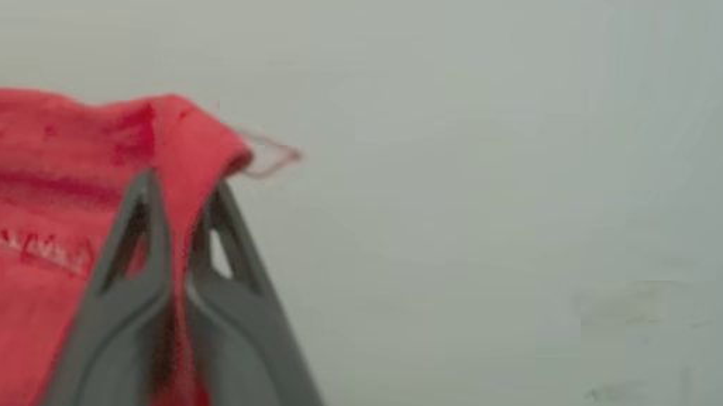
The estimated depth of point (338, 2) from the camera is 54 centimeters.
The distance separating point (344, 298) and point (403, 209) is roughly 10 centimeters.
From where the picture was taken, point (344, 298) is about 66 centimeters away.
